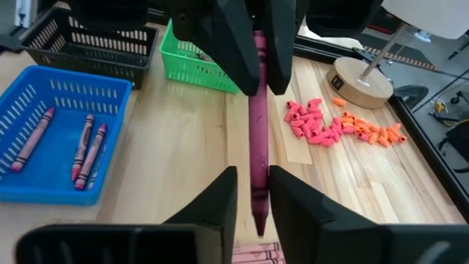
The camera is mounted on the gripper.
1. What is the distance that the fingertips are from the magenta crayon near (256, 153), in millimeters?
14 millimeters
